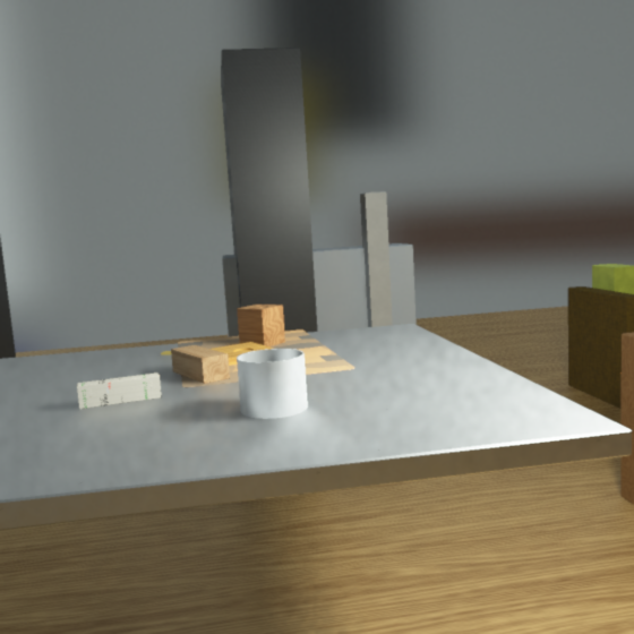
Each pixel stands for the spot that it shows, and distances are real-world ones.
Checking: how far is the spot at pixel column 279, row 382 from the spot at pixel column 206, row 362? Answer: 242 millimeters
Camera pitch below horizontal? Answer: 8°
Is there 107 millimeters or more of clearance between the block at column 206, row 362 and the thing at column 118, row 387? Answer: No
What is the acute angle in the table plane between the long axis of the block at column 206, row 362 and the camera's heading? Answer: 34°
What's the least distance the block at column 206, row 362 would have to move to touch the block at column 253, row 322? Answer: 178 millimeters
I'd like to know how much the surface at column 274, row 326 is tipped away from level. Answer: 90°
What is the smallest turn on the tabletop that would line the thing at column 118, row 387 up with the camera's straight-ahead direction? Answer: 72°
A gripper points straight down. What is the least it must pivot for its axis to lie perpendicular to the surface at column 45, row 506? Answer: 90°
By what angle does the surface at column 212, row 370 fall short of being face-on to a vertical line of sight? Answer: 90°
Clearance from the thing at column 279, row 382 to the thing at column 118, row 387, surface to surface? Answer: 128 millimeters
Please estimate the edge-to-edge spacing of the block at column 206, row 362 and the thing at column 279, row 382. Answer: 130 millimeters
